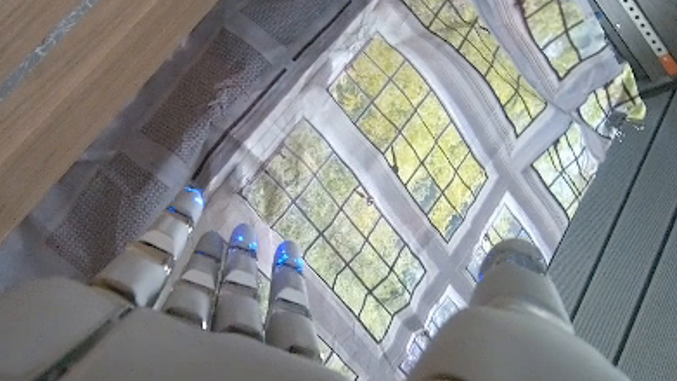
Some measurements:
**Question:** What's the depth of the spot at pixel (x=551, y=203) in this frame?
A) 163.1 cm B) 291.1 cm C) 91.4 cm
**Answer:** C) 91.4 cm

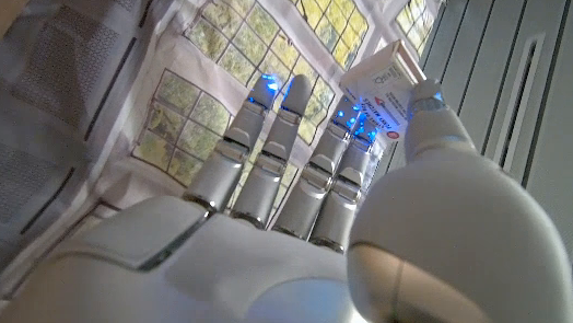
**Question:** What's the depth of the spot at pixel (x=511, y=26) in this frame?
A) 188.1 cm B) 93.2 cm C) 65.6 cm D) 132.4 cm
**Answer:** D) 132.4 cm

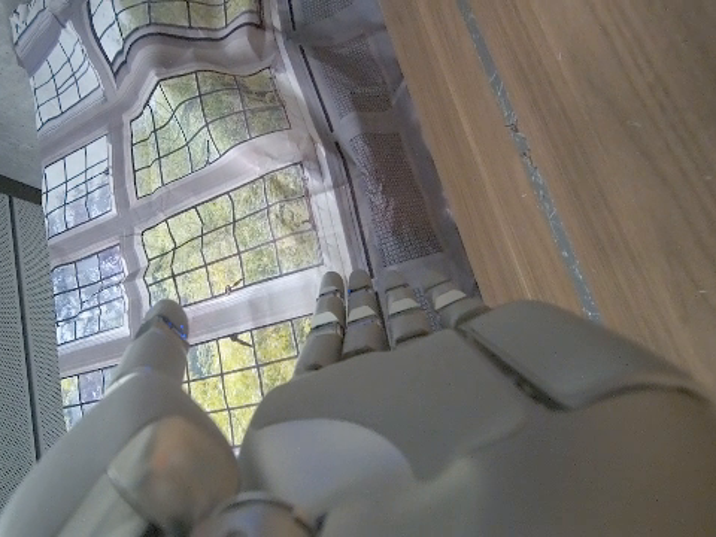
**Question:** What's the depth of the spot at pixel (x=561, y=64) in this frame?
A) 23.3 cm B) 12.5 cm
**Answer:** A) 23.3 cm

